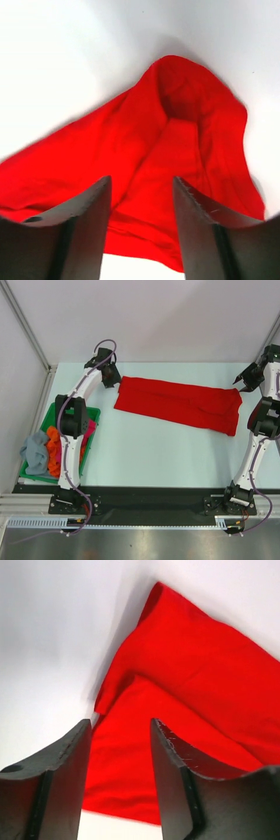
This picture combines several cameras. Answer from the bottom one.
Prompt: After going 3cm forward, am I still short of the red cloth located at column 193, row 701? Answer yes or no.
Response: yes

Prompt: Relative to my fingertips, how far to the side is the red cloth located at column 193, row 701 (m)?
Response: right by 0.074

